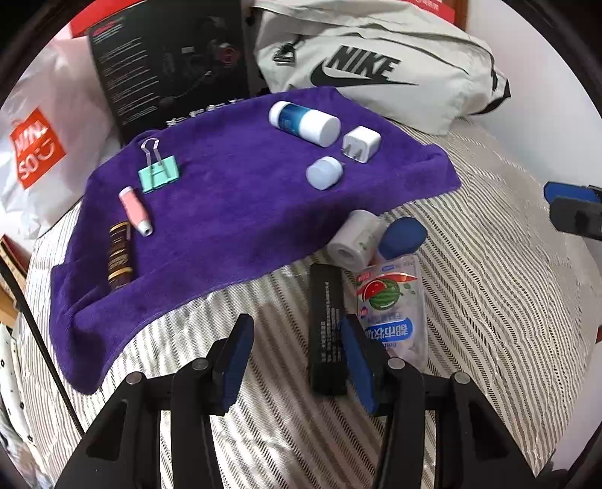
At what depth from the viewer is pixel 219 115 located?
229 mm

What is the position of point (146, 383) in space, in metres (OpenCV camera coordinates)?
(-0.057, 0.046, 0.065)

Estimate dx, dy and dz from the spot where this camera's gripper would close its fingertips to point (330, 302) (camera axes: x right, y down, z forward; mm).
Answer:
(19, -10, 2)

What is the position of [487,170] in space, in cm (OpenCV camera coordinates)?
(27.0, -12.9, 22.8)

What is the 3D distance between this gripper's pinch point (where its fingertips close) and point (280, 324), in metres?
0.013

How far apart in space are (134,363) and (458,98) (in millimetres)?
447

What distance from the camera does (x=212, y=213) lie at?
0.581 feet

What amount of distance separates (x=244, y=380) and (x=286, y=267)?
7.9cm

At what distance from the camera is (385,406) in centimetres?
6.2

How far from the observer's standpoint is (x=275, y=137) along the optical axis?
0.766ft

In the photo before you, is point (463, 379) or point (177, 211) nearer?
point (463, 379)

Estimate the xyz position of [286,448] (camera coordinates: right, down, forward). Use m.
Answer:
(-0.006, 0.104, 0.097)

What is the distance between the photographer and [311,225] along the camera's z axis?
0.463 ft

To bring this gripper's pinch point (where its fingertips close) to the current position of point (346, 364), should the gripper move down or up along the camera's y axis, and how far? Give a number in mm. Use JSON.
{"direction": "down", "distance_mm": 21}

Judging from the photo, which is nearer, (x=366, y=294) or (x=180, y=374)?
(x=180, y=374)

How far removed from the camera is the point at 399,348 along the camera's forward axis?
9.6cm

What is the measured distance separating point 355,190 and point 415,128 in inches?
9.12

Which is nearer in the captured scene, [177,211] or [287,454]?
[287,454]

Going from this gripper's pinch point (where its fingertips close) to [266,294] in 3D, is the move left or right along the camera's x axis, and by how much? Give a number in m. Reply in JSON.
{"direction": "left", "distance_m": 0.020}

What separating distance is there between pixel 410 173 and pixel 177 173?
0.708ft

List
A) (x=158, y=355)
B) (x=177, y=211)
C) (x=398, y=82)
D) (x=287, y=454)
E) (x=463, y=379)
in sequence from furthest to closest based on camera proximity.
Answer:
(x=398, y=82) > (x=177, y=211) > (x=158, y=355) > (x=287, y=454) > (x=463, y=379)

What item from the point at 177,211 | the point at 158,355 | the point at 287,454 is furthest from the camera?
the point at 177,211

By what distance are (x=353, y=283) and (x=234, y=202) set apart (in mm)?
114

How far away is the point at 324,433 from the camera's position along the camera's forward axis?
0.102 meters

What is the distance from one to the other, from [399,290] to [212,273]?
0.341 feet

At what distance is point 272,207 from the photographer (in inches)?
7.01

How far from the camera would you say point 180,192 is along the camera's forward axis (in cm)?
19.3
